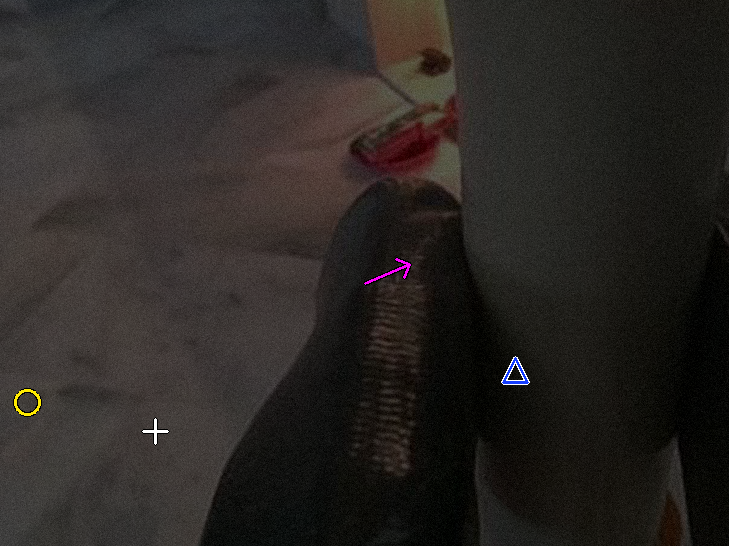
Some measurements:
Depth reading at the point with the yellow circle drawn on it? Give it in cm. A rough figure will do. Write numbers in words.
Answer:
one hundred twenty-nine centimetres
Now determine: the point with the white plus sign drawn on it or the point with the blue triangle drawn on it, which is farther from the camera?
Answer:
the point with the white plus sign drawn on it
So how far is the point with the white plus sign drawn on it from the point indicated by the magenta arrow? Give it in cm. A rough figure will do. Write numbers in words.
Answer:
one hundred seventeen centimetres
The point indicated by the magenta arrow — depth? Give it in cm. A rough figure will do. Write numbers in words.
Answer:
eight centimetres
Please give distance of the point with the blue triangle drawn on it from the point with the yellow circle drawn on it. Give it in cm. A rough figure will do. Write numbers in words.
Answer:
one hundred twenty-nine centimetres
